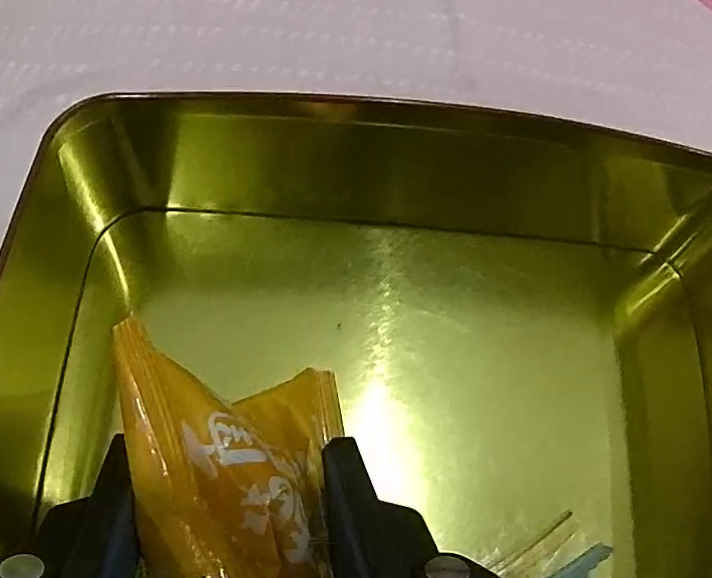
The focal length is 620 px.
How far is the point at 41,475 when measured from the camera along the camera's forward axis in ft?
0.39

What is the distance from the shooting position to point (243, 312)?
15.2cm

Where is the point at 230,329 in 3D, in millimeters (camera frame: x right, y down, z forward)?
(-31, 10, 149)

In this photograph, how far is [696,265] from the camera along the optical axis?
16.0cm

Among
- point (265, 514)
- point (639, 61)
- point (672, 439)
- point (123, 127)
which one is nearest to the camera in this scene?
point (265, 514)

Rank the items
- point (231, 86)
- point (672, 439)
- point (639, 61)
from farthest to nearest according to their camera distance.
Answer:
1. point (639, 61)
2. point (231, 86)
3. point (672, 439)

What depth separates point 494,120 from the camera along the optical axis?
12.8cm

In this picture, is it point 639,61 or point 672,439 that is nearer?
point 672,439

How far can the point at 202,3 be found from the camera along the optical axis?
0.676ft

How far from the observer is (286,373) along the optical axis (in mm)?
146

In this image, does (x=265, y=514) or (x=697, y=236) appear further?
(x=697, y=236)

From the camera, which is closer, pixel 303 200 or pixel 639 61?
pixel 303 200

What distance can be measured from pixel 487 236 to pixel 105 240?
0.10 metres

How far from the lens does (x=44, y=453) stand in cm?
12.1

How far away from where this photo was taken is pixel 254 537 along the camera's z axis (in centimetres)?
9.8

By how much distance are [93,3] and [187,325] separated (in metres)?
0.14

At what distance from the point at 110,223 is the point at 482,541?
12.1 centimetres

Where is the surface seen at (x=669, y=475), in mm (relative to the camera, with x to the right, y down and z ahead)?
(86, 48, 145)

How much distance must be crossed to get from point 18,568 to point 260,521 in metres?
0.04

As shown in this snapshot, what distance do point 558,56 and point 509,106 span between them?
3.9 cm

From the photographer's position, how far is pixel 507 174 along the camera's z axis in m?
0.14

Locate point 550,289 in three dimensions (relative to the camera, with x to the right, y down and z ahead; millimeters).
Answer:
(54, 0, 164)
